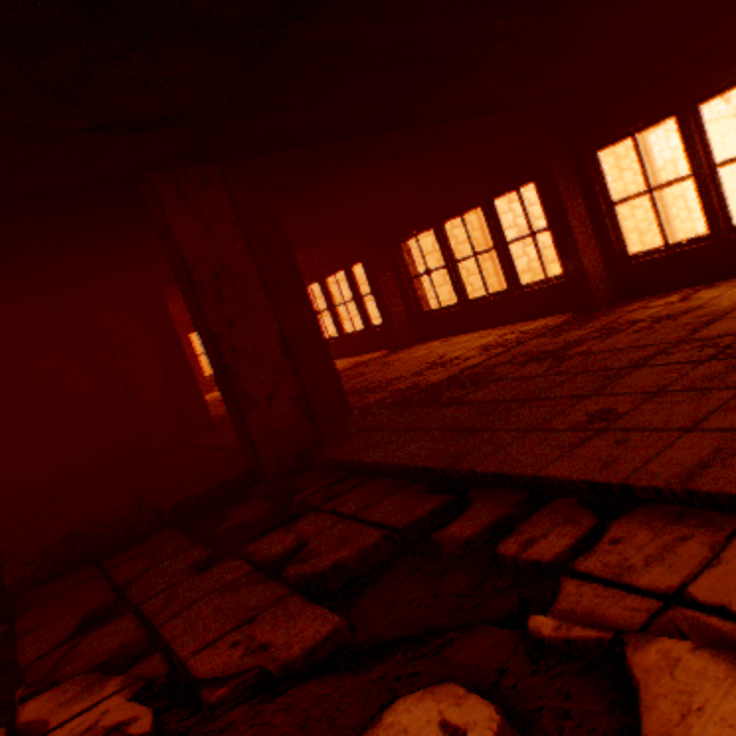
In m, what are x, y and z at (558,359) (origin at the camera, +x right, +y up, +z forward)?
(1.78, 0.09, 5.64)

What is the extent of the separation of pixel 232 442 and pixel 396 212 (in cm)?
539

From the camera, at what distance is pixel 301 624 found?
2.73m

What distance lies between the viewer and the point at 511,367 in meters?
6.14

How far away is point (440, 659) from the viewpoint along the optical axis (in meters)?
2.12

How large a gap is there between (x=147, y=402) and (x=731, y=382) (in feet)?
28.5

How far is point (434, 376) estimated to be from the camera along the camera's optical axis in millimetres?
7341

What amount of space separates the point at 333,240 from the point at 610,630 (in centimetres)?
1054

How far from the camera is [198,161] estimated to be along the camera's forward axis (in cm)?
554

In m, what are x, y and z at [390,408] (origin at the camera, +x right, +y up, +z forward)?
(0.27, -0.39, 6.36)

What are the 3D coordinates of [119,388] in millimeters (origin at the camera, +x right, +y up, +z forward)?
(-3534, -265, 10030)

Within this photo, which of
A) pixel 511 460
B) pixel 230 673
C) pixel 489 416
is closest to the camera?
pixel 230 673

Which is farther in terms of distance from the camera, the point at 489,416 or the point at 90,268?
the point at 90,268

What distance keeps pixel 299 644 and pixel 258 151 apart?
14.6 ft

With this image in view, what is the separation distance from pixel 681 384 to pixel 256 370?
358 centimetres

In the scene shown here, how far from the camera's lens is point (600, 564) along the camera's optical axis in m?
2.18

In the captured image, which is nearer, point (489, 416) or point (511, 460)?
point (511, 460)

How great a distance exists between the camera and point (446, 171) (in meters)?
9.84

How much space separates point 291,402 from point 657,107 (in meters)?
5.13

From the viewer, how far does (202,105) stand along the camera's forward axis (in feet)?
14.2

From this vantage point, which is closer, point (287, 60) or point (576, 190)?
point (287, 60)

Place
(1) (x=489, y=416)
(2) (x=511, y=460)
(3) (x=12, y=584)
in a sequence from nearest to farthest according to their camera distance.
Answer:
(2) (x=511, y=460), (1) (x=489, y=416), (3) (x=12, y=584)

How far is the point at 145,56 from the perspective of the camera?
3440 millimetres
